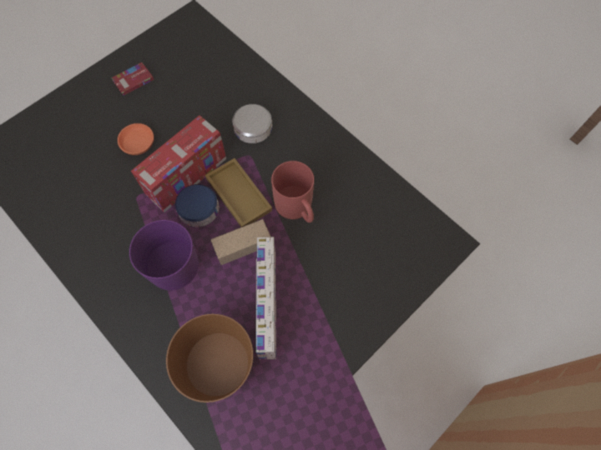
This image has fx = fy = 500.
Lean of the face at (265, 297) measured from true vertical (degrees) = 90
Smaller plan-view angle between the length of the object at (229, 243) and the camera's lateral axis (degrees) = 24
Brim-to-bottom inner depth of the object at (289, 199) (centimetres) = 9.7
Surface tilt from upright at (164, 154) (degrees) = 90
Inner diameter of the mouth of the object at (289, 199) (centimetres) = 7.8
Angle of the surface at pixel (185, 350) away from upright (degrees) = 11
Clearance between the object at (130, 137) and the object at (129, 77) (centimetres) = 9.9
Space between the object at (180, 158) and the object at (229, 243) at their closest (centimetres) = 13.0
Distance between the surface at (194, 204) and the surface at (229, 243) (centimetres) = 11.4
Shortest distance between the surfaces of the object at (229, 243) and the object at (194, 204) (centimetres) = 4.9
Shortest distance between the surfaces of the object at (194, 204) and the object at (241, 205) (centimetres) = 0.7
